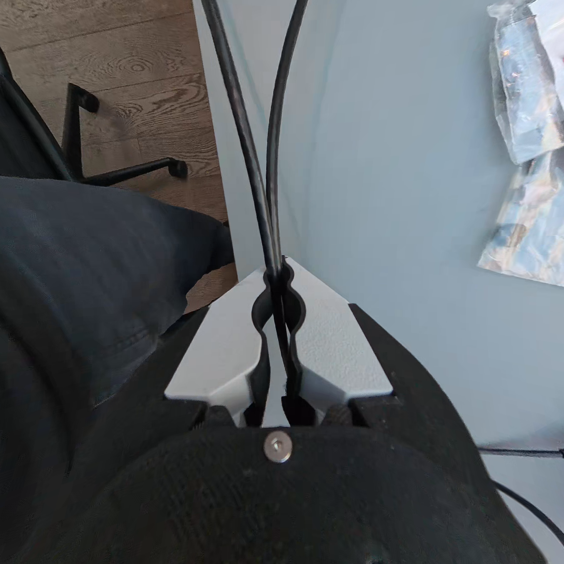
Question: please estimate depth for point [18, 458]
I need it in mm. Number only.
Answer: 135

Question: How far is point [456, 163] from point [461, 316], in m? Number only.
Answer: 0.140

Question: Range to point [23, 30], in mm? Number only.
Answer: 848

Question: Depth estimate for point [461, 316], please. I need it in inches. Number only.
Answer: 9.1

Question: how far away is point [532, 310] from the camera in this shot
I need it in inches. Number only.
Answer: 8.8

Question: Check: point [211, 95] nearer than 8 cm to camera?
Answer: Nope.

